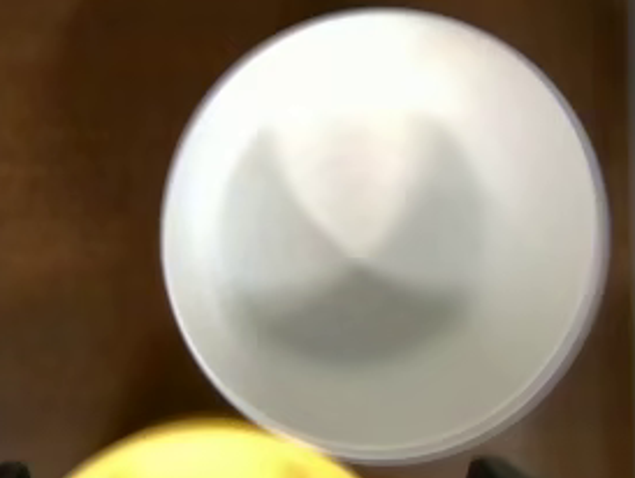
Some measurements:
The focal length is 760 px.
Please work out how wide the white bowl at (383, 226) is. Use cm. A rough figure will do.
~12 cm
Estimate how far from the lens the white bowl at (383, 226) is. Use cm. A rough figure will do.
~25 cm
